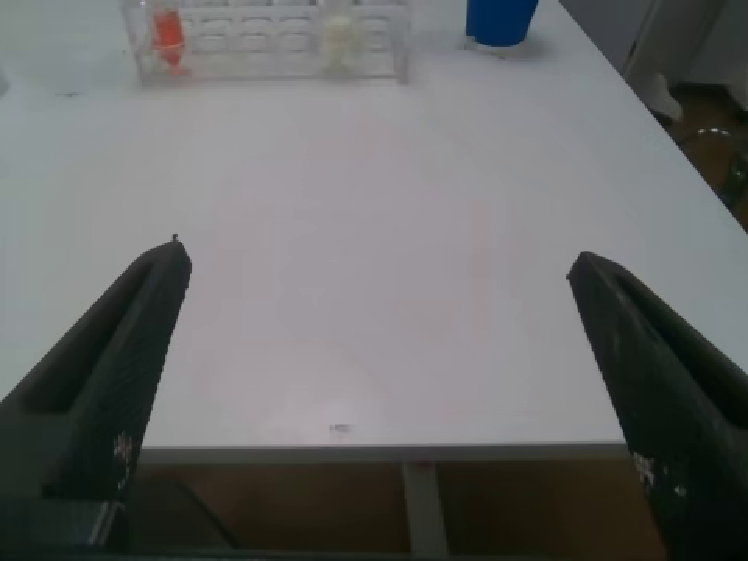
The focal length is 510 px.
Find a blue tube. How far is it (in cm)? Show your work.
Position in the image: (491, 28)
Edge pixels: (468, 23), (530, 23)
Size in the image = 530 - 468 = 62 px
Physical size: about 5.6 cm
Distance from the camera = focal length * physical size / size in the image = 510 * 5.6 / 62 = 46.1 cm
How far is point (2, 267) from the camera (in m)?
0.30
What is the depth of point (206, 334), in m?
0.27
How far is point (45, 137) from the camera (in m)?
0.40
